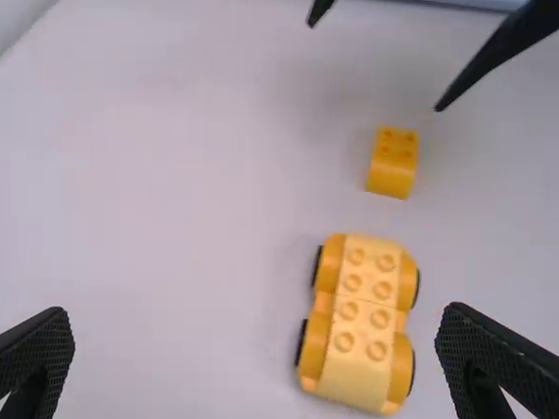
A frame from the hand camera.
1. Could you tell me the side and height adjustment to line the gripper up with the yellow assembly at (355, 359)?
(a) 4.9 cm to the left; 8.3 cm down
(b) 4.9 cm to the right; 8.3 cm up
(c) 4.9 cm to the right; 8.3 cm down
(d) 4.9 cm to the left; 8.3 cm up
c
2. From the wrist camera, does the yellow studded block at (393, 171) show up left or right of the gripper?
(a) right
(b) left
a
